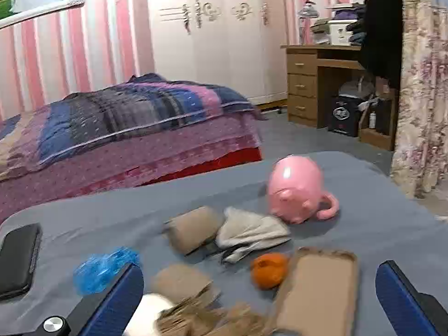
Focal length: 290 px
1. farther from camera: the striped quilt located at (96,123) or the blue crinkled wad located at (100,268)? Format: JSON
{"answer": "striped quilt"}
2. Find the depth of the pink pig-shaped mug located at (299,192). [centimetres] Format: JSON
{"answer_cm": 36.3}
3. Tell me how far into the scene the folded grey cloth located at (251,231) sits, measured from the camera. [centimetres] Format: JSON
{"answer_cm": 34.2}
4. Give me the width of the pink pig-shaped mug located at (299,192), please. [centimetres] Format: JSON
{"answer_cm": 8.1}
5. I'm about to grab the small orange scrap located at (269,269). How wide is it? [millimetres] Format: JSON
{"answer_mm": 38}
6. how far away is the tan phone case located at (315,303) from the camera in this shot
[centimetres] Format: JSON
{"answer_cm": 26.2}
